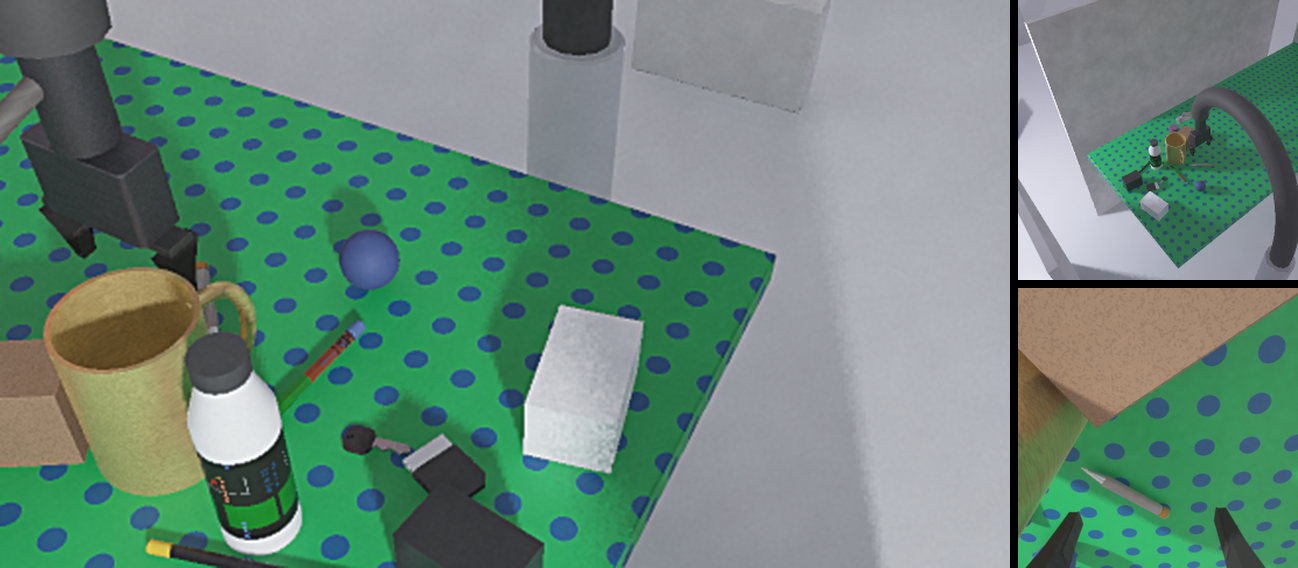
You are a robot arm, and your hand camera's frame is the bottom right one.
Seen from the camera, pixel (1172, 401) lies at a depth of 14.0 centimeters.
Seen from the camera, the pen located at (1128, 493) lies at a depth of 17.3 centimeters.
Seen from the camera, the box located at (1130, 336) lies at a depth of 6.2 centimeters.
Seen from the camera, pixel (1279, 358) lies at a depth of 12.7 centimeters.
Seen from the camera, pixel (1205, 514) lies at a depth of 20.3 centimeters.
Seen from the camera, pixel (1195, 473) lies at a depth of 17.5 centimeters.
